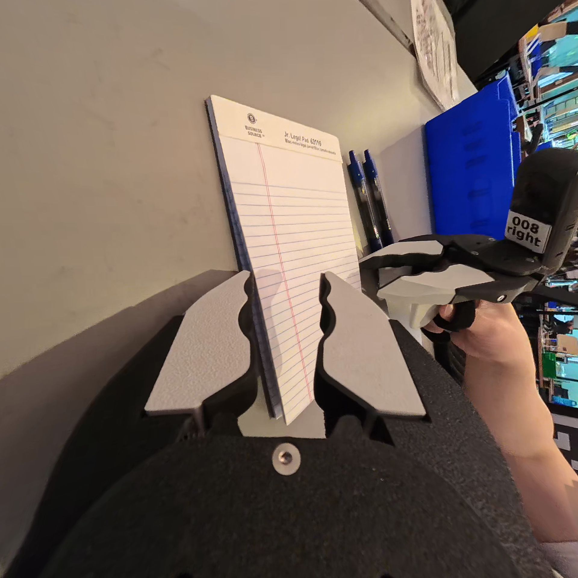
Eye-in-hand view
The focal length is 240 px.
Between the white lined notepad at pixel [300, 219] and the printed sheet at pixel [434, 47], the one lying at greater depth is the printed sheet.
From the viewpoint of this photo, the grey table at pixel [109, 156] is 107 mm away.
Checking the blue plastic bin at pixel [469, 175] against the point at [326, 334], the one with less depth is the point at [326, 334].
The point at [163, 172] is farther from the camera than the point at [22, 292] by 34 mm.
